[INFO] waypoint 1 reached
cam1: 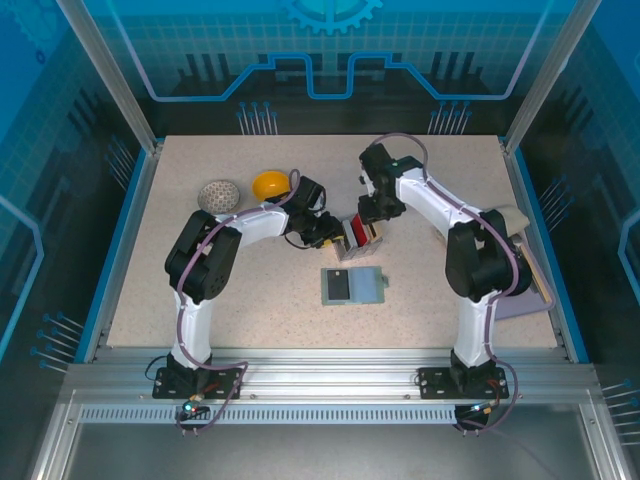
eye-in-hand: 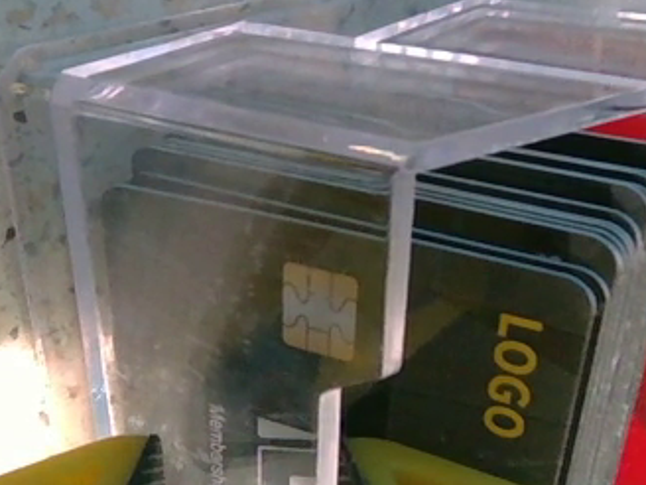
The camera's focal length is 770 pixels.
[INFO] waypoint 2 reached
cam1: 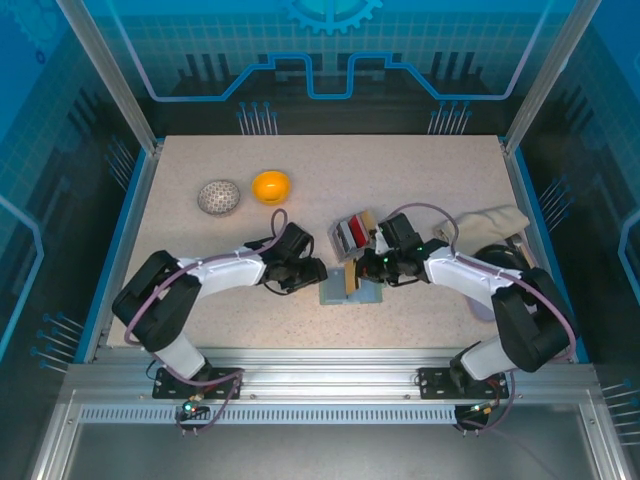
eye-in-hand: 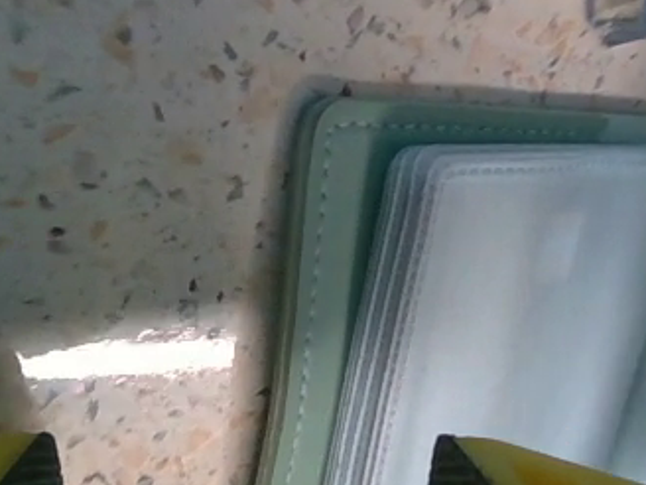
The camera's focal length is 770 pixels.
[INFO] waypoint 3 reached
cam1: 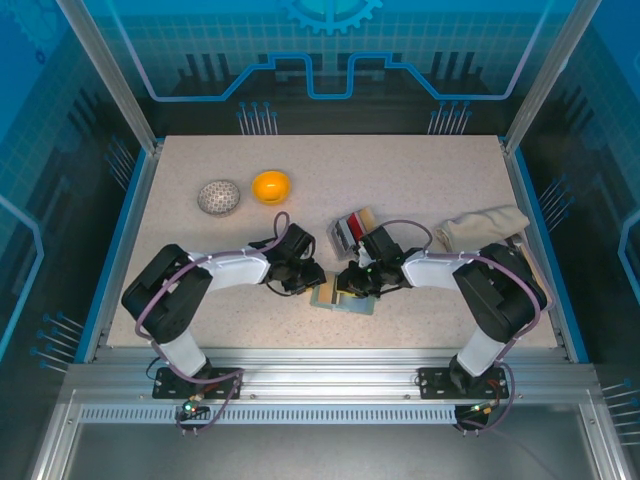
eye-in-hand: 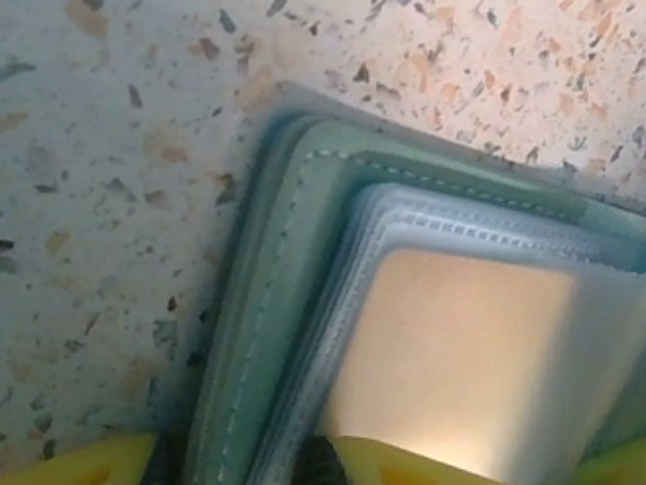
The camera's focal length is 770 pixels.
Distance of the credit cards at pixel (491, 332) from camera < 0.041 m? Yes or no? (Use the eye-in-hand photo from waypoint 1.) No.
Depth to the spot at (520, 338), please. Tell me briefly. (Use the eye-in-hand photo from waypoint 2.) 0.14 m.
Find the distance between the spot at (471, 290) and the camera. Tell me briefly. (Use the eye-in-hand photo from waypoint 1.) 0.07 m, roughly.
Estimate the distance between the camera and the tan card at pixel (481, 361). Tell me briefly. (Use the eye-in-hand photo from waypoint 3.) Looks like 0.11 m.
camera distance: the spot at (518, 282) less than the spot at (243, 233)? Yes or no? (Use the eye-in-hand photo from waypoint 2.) No.
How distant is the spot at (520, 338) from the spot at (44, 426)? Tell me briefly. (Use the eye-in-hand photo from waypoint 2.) Around 0.08 m, point to point.
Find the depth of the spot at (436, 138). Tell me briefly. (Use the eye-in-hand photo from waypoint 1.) Approximately 0.07 m.
